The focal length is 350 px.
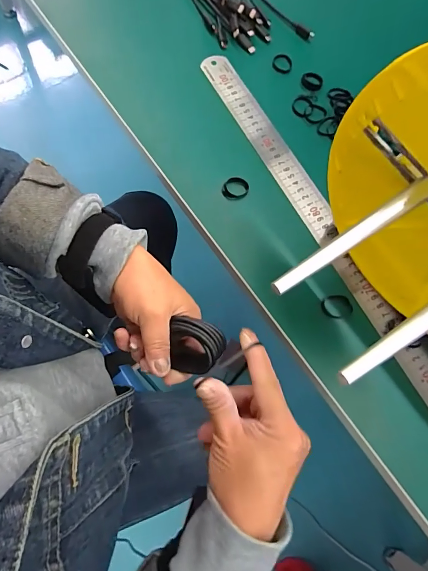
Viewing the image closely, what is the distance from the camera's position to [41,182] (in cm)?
27.7

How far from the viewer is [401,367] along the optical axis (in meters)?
0.369

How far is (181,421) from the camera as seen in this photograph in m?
0.507

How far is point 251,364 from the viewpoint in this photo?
25.6cm

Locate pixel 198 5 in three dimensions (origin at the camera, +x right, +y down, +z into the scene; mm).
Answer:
(-28, -378, 467)

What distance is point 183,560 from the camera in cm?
23.5

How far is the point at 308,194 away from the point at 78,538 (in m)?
0.374

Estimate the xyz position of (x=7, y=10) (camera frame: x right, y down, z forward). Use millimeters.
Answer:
(-904, -1189, 1403)

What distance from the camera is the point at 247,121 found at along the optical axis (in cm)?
42.5

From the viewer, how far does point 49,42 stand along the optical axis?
146.6 centimetres

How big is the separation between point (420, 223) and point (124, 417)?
0.892ft

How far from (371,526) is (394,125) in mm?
1191

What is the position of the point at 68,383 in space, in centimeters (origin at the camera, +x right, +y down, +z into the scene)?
(-12.1, 7.9, 27.5)

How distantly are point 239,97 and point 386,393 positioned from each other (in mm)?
371

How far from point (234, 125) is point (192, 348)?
0.279m

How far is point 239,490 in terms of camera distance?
0.228 metres

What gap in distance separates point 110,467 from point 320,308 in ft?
0.811

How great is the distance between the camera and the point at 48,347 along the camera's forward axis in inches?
9.15
